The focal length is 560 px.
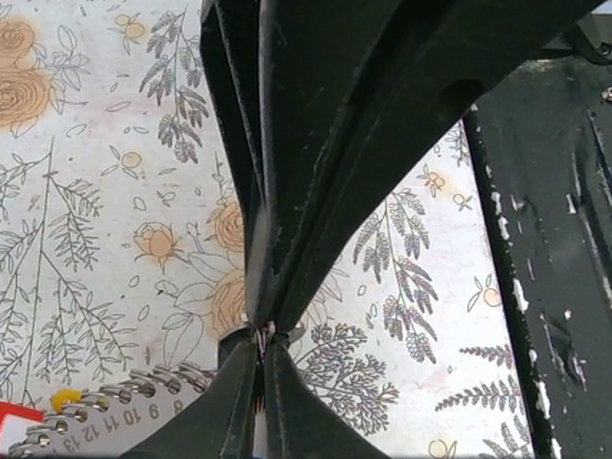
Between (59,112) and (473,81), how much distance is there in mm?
236

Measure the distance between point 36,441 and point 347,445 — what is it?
12.7cm

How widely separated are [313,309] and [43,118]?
0.16 m

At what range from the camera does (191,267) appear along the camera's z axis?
9.41 inches

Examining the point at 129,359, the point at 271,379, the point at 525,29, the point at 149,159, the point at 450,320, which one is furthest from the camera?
the point at 149,159

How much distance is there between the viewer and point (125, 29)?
31.0cm

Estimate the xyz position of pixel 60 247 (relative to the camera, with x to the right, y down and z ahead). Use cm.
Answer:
(-10.7, 0.8, 23.7)

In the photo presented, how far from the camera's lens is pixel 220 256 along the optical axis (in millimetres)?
243

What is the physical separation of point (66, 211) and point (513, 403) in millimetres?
208

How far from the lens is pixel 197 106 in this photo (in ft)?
0.94

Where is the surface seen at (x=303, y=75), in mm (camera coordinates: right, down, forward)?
(-1, -24, 91)

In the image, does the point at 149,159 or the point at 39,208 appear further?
the point at 149,159

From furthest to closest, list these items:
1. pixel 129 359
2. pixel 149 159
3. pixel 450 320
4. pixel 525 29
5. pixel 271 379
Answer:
1. pixel 149 159
2. pixel 450 320
3. pixel 129 359
4. pixel 271 379
5. pixel 525 29

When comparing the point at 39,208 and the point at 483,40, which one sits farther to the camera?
the point at 39,208

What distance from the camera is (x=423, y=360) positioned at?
228 mm

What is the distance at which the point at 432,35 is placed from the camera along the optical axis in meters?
0.09

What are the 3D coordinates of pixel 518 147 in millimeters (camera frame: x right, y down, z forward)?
(106, -41, 292)

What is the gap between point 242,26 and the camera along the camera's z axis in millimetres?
123

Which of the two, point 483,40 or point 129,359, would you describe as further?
point 129,359

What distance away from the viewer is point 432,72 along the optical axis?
0.303ft

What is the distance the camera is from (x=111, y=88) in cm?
28.7

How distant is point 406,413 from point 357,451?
5.86 inches

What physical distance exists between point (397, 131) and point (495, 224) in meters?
0.18
